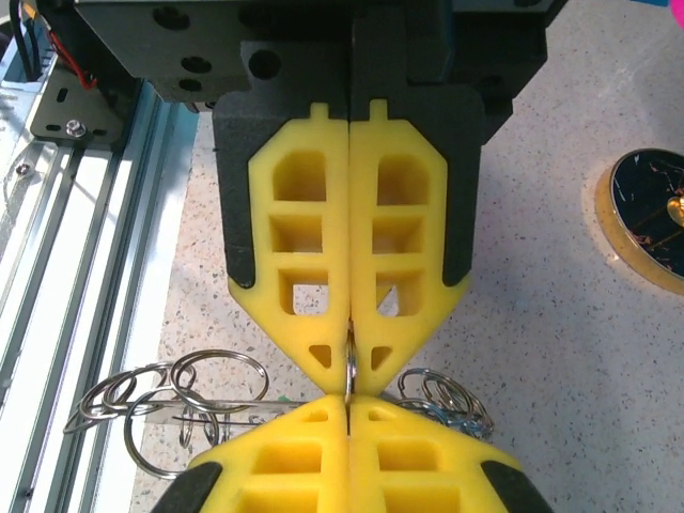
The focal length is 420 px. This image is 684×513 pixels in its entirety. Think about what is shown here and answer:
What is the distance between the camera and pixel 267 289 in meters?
0.09

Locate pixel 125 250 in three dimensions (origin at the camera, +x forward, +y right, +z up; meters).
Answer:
(0.314, -0.164, 0.008)

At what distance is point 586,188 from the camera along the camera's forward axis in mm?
417

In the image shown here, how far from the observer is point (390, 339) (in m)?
0.09

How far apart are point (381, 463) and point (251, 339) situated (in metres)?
0.24

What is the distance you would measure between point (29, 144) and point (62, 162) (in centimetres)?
3.1

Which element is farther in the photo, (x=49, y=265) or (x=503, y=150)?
(x=503, y=150)

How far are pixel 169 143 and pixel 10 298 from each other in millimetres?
171

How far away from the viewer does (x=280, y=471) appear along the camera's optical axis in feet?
0.24

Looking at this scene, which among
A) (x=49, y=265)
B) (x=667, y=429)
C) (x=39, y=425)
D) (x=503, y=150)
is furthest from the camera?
(x=503, y=150)

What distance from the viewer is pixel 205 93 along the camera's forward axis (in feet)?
0.35

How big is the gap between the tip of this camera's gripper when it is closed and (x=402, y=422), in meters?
0.02

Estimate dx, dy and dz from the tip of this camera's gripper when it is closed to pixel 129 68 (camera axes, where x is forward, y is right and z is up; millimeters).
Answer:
(2, -50, 78)

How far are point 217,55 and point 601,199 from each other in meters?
0.42

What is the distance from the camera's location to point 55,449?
0.831 feet

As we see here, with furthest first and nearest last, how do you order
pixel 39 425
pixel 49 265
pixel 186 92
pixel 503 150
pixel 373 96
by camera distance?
pixel 503 150 → pixel 49 265 → pixel 39 425 → pixel 186 92 → pixel 373 96

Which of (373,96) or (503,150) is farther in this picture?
(503,150)

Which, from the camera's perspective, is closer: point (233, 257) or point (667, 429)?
point (233, 257)

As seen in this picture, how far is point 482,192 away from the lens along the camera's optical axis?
1.285ft

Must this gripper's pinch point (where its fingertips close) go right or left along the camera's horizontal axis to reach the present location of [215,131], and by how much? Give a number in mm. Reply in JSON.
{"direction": "left", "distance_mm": 27}

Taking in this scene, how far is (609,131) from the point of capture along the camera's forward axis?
0.46 m

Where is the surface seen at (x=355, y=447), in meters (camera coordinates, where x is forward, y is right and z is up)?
(0.067, 0.002, -0.030)

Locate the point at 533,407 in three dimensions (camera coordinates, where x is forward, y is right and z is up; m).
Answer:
(0.314, 0.144, -0.111)

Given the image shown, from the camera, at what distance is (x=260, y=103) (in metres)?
0.08

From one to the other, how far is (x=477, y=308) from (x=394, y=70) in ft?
0.95

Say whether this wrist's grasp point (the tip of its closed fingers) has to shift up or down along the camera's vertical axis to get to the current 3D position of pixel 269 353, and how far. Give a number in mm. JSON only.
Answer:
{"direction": "down", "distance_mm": 31}

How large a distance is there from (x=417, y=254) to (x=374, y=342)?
0.02m
